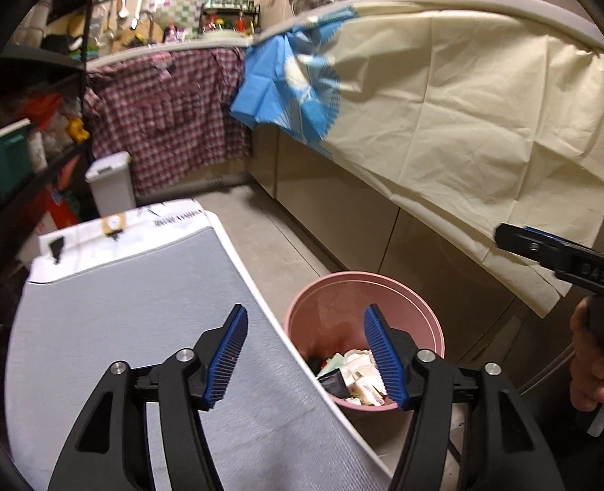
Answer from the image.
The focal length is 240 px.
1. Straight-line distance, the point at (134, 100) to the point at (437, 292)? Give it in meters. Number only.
1.289
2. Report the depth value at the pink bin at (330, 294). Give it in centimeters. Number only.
42.5
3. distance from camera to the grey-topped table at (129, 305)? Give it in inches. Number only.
10.8
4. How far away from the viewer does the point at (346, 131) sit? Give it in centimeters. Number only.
45.6
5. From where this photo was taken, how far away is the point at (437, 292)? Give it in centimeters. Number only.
42.9
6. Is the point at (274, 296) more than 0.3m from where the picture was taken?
yes
